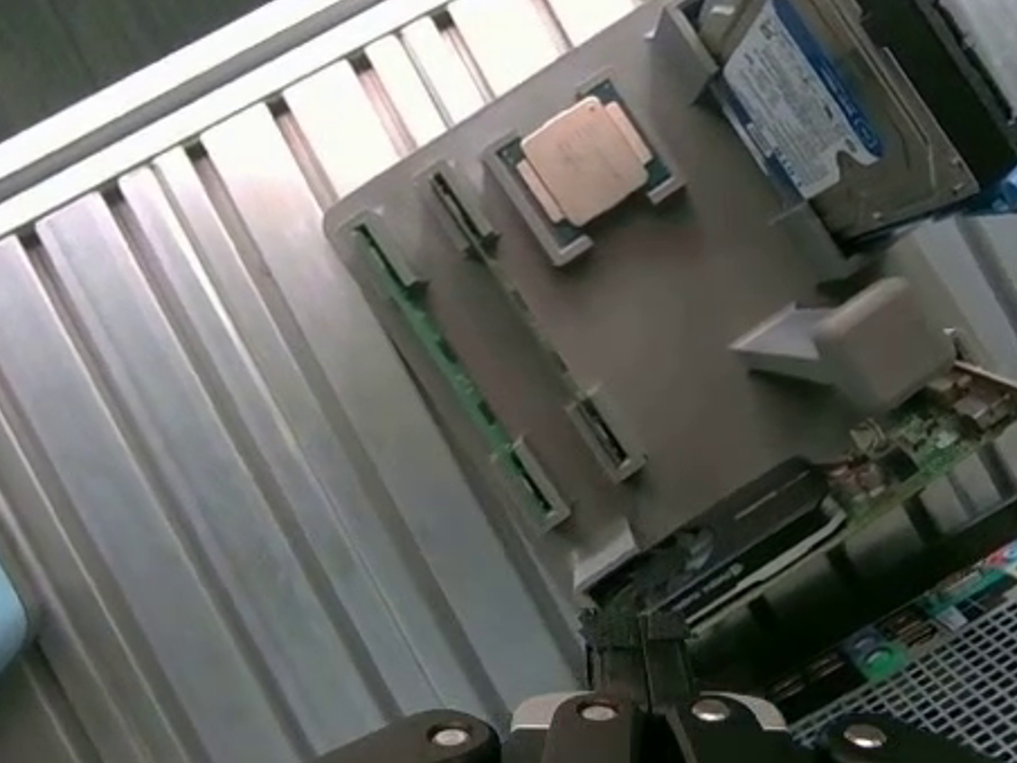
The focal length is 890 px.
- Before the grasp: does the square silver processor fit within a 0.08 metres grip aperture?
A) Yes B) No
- A
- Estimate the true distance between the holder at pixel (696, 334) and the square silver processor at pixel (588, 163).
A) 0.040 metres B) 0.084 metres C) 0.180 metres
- B
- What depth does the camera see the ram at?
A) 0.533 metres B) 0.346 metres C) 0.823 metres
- B
